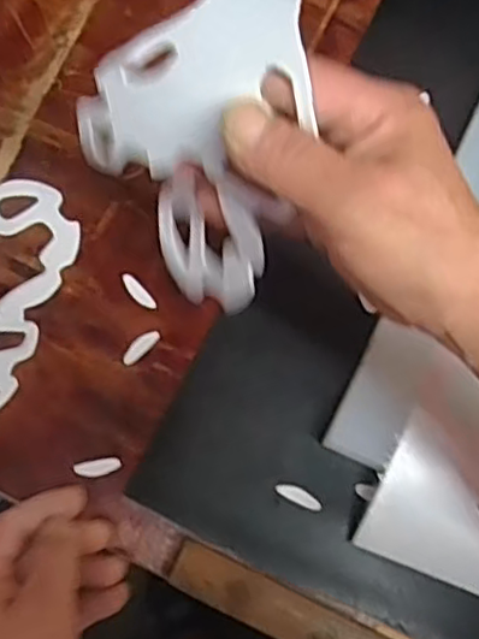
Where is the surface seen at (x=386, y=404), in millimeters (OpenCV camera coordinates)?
(100, 59, 533)

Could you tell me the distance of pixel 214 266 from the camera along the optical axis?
441 millimetres

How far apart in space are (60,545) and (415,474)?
0.244 metres

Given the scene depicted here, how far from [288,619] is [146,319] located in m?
0.232

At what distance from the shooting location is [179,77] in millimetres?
312

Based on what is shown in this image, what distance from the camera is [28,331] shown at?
0.555m

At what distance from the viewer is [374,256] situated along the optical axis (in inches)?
11.87

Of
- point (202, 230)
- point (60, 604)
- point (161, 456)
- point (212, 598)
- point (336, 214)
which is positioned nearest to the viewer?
point (336, 214)

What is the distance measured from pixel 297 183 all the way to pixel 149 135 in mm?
86

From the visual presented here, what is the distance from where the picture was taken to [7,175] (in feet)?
1.930

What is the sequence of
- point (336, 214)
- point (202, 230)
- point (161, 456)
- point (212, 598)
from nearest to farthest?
1. point (336, 214)
2. point (202, 230)
3. point (212, 598)
4. point (161, 456)

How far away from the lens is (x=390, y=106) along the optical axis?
1.009 feet

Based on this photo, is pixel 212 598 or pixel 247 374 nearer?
pixel 212 598

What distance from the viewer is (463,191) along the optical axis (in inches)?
11.99

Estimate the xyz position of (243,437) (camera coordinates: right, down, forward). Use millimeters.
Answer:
(3, 86, 561)

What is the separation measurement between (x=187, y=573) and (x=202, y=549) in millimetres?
21

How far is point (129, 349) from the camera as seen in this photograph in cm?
55.9

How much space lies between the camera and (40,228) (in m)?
0.577

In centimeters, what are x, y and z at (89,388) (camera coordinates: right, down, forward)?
(-10.8, 5.0, 54.8)

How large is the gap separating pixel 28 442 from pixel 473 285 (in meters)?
0.348

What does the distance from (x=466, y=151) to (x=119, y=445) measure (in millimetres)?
342

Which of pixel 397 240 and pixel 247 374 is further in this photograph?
pixel 247 374

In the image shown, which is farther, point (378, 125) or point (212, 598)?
point (212, 598)
